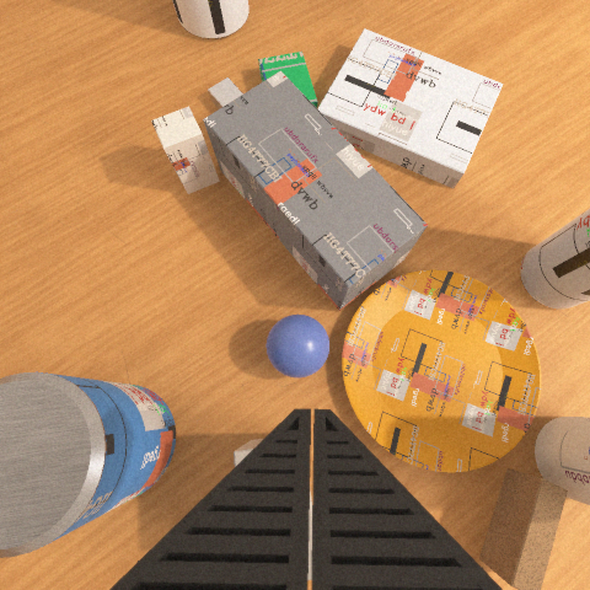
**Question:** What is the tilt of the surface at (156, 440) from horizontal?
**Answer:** 90°

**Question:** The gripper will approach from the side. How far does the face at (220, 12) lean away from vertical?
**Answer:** 0°

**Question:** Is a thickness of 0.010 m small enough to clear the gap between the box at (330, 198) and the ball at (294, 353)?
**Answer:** Yes

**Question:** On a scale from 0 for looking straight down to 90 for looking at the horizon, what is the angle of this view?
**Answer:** 16°

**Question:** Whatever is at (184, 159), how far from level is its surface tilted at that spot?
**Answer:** 90°

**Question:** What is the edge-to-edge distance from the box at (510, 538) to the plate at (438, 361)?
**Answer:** 0.011 m

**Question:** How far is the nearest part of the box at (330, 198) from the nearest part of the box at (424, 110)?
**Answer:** 0.020 m

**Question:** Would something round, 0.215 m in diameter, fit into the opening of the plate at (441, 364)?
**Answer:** No

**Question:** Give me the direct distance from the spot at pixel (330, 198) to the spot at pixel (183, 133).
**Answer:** 0.109 m

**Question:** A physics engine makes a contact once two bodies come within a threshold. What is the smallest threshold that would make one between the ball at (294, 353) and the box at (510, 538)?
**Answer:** 0.143 m

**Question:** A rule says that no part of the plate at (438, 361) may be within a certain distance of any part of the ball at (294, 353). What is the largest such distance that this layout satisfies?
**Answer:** 0.011 m

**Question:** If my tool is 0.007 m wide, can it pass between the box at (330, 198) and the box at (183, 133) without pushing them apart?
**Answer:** No

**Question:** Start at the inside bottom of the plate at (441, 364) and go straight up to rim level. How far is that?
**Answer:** 0.010 m

